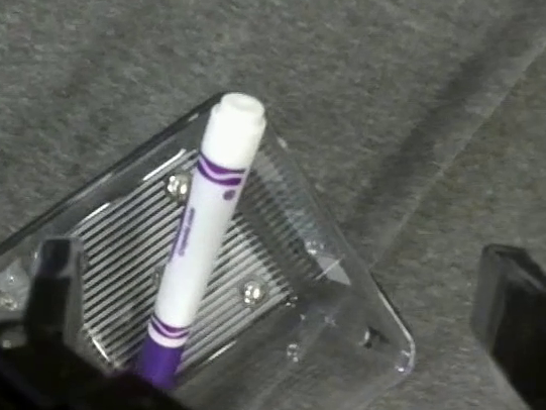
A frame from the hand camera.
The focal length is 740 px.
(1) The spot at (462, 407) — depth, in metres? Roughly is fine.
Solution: 0.32 m.
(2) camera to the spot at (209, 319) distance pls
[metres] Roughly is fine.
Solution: 0.29 m.
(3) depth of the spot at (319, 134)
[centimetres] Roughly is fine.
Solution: 30 cm.
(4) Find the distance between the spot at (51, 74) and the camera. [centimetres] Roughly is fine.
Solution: 27 cm.
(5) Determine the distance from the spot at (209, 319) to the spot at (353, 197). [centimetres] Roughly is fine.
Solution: 8 cm.
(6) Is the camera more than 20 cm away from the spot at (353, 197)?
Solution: Yes.
